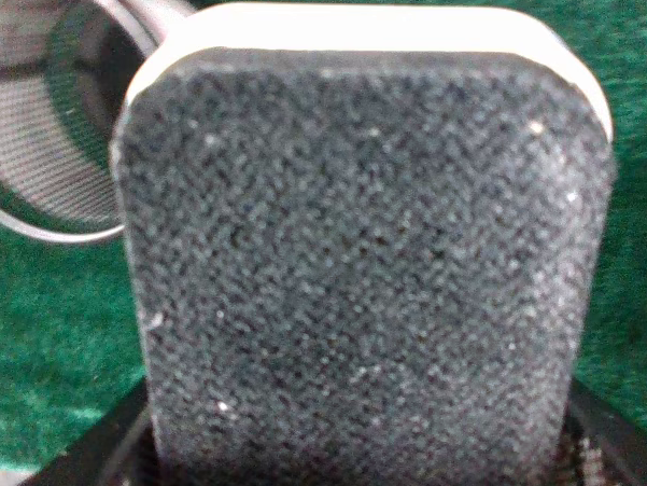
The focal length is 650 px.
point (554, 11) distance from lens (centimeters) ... 26.2
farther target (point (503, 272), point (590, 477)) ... point (590, 477)
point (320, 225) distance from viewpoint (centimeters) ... 7.5
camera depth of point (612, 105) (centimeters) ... 27.1
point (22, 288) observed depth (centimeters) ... 34.3
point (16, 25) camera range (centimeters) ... 23.7
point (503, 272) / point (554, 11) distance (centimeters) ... 22.0
